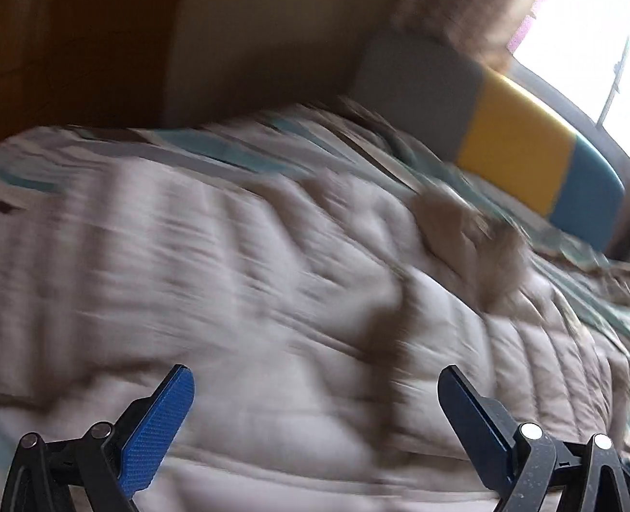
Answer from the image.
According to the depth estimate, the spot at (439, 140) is 75.6 centimetres from the camera.
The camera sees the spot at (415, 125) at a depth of 75.6 centimetres.
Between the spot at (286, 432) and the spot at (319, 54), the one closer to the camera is the spot at (286, 432).
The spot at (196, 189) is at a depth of 18.0 centimetres.
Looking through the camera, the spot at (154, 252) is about 13.4 centimetres away.
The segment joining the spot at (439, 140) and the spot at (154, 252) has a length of 82.4 centimetres.
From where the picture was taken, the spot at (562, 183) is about 70.5 centimetres away.
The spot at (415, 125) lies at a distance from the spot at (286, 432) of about 84.1 centimetres.
